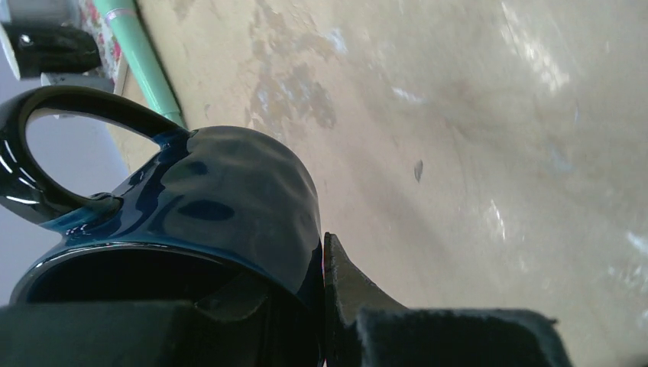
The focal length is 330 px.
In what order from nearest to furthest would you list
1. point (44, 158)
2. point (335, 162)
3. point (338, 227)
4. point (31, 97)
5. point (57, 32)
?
point (31, 97)
point (335, 162)
point (338, 227)
point (57, 32)
point (44, 158)

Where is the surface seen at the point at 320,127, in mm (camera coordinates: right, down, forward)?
(-7, -49, 273)

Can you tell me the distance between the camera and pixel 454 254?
0.736 feet

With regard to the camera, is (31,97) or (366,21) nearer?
(31,97)

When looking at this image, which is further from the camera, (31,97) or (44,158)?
(44,158)

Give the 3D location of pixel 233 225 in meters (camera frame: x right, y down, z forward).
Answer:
(-0.028, 0.011, 0.095)

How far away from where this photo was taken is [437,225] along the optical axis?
0.226 metres

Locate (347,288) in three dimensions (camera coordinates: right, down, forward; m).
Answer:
(0.005, 0.026, 0.083)

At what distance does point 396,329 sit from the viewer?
0.032 meters

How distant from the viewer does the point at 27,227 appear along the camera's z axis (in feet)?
1.830

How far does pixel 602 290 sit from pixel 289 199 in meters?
0.176

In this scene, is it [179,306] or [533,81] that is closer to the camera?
[179,306]

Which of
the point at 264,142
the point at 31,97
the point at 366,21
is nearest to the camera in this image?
the point at 31,97

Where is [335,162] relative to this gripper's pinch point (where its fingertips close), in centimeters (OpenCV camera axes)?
(1.4, -4.4, 12.5)

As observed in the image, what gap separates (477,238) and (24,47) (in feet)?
2.138

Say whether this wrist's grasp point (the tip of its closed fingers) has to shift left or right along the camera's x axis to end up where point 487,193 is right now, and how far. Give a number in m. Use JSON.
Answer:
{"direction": "right", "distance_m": 0.104}

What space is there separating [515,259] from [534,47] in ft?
0.393

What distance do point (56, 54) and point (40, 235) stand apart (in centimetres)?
30.6

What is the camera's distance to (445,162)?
20.9cm

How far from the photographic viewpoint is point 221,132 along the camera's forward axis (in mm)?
132

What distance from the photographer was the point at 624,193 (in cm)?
15.4

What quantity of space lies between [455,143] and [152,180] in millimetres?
168

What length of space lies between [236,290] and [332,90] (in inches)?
7.89

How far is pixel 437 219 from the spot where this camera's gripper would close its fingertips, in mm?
113

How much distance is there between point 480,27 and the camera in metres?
0.175

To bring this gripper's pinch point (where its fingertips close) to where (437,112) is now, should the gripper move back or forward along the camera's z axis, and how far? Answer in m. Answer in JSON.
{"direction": "forward", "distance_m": 0.056}

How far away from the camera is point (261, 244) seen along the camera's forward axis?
0.316 ft
